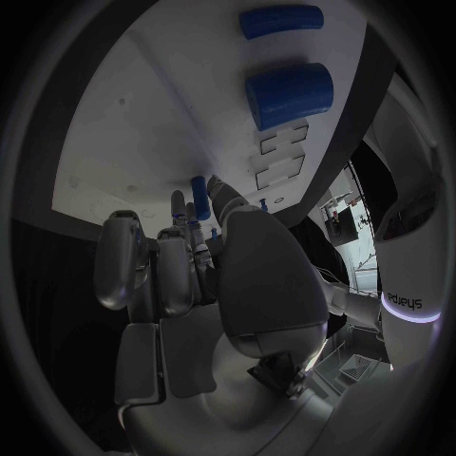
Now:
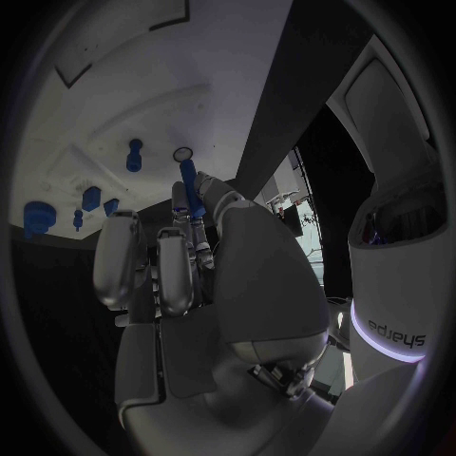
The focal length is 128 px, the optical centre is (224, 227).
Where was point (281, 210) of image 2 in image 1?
[335, 214]
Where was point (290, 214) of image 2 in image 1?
[345, 217]
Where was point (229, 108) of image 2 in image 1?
[302, 178]
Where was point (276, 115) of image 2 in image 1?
[324, 171]
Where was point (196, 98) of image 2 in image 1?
[290, 180]
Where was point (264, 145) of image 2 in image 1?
[318, 183]
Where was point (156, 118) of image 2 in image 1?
[274, 189]
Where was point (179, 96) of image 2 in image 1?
[285, 181]
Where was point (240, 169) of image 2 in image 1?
[303, 197]
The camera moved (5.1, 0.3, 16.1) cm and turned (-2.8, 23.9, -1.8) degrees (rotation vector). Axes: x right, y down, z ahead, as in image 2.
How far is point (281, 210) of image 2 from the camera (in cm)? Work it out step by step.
Same point in image 1: (335, 214)
Lens distortion: too large to triangulate
Depth ≈ 167.3 cm
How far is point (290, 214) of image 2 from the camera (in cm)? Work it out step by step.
Same point in image 1: (345, 217)
Lens distortion: too large to triangulate
Depth ≈ 161.5 cm
